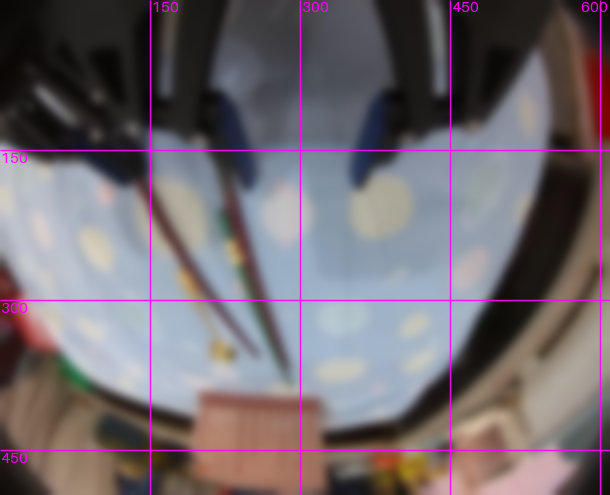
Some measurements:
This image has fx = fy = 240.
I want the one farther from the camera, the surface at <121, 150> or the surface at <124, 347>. The surface at <124, 347>
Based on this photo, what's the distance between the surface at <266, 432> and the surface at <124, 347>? 8.7 inches
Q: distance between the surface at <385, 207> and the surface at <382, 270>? 2.0 inches
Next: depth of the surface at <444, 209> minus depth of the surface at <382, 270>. -1.0 inches
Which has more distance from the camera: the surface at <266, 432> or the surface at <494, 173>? The surface at <266, 432>
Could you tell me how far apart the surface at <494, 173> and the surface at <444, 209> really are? 2.2 inches
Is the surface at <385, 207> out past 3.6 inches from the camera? Yes
